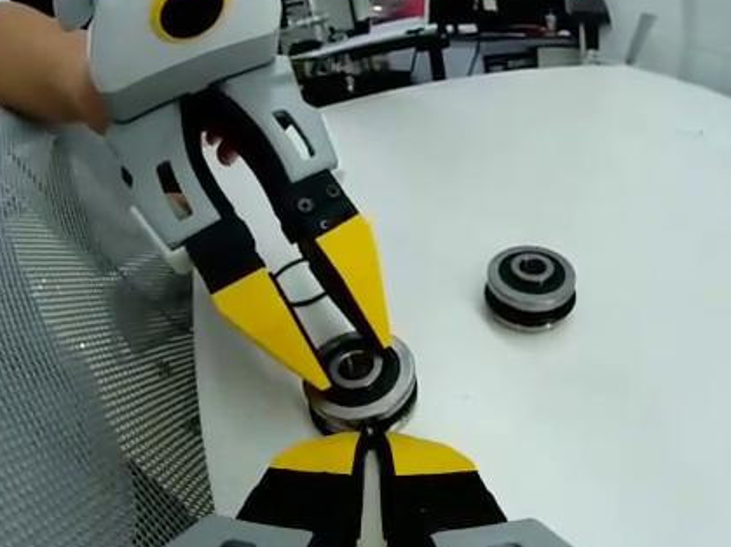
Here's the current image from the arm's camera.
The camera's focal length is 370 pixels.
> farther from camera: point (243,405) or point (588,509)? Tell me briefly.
That would be point (243,405).
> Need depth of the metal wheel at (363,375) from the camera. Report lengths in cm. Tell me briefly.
Maybe 12.7cm.
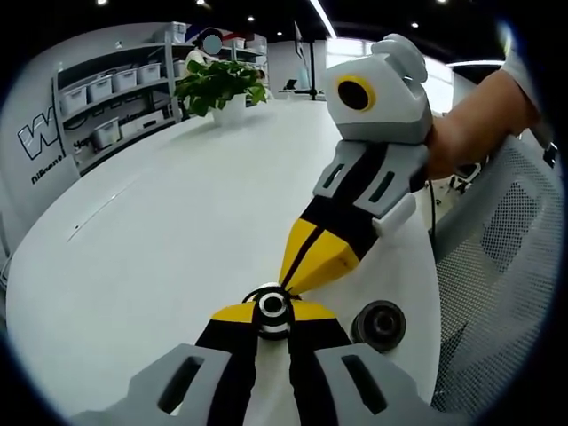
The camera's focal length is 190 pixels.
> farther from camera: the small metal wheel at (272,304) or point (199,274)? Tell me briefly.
That would be point (199,274).
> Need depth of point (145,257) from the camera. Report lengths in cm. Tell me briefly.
Maybe 17.6cm.
